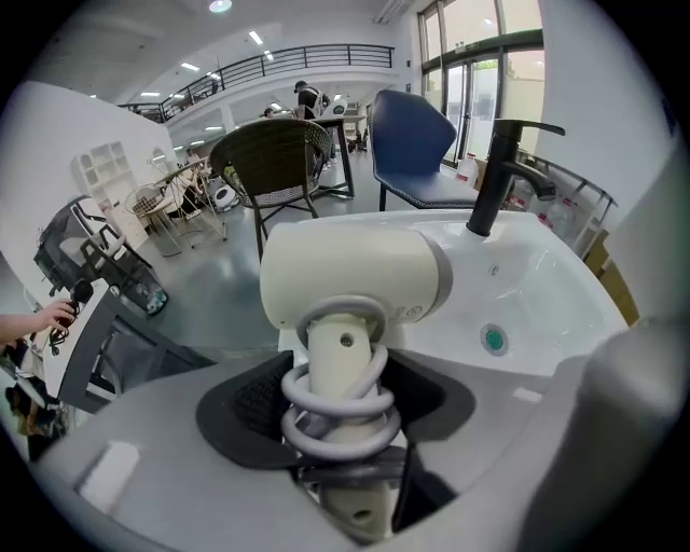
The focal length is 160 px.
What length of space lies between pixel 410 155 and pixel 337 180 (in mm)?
1698

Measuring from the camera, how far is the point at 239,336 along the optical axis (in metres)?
0.703

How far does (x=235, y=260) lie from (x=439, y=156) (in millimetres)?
1434

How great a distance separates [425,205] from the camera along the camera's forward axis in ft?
1.530

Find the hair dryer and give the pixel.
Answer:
[357, 275]

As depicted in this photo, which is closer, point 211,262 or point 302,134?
point 302,134

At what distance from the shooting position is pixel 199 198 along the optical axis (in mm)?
1937

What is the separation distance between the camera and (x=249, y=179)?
1.749ft

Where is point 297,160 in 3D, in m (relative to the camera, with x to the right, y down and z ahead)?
(-0.167, -0.429, 0.536)

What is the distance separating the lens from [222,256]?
1.150 meters

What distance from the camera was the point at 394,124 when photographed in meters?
0.515

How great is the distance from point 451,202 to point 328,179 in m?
2.107

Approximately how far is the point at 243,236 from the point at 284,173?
997mm

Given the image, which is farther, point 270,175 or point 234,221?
point 234,221

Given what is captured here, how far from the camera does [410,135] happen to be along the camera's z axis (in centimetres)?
54.9

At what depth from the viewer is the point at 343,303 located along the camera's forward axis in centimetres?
7.7

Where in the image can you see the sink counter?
(560, 268)

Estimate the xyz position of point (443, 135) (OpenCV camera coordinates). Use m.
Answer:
(0.473, -0.633, 0.539)

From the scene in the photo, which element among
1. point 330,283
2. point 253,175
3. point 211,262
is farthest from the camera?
point 211,262
